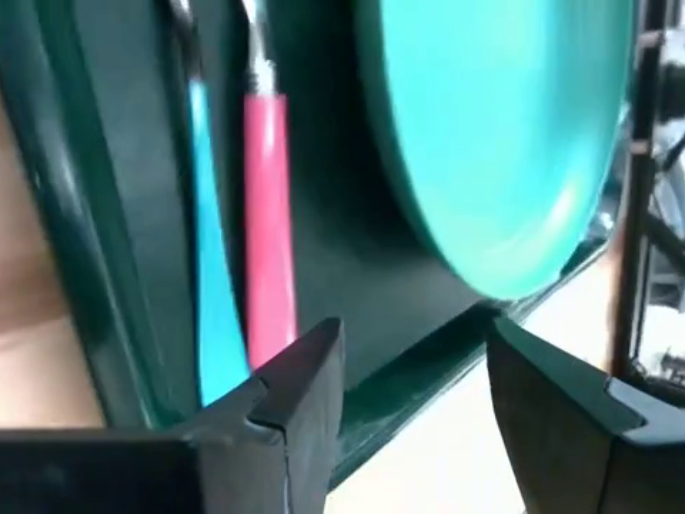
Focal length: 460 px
the fork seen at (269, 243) left-right relation to gripper: left
the spoon horizontal offset from tool tip (centimetres): left by 6.3
forward gap from the gripper tips along the tool axis to the fork (centimetres): 4.6
